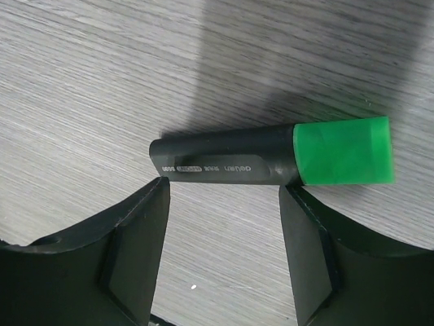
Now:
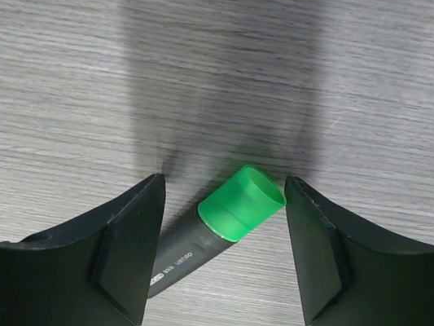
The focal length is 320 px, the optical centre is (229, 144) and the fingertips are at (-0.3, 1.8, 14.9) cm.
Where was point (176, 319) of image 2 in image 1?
[203, 236]
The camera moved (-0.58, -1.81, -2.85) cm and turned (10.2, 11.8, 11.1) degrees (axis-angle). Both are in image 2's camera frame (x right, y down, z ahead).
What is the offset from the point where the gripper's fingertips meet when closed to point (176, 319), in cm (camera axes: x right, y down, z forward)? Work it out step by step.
Match in image 1: (203, 236)
Lens distortion: small
Corrected for the turn = (203, 236) rotated by (-10.2, -11.8, -11.1) degrees = (157, 317)
Shift in x = 157 - 176 = -19 px
Pixels from centre = 157 - 229 = -72 px
Depth = (focal length · move right - pixels from centre · move ahead) / shift = (320 · (-0.58) - (-72) · (-2.85)) / (-19) = (-185.6 - 205.2) / (-19) = -390.8 / (-19) = 20.6 cm
Right of the camera = (x - centre x) · depth / focal length = (176 - 229) · 20.6 / 320 = -3.4 cm
Down from the camera = (y - centre y) · depth / focal length = (319 - 144) · 20.6 / 320 = 11.3 cm
From the fingertips = (right, down, depth) - fingertips = (-3.4, 11.3, 20.6) - (-0.3, 1.8, 14.9) = (-3.1, 9.5, 5.7) cm
Between the fingers? no
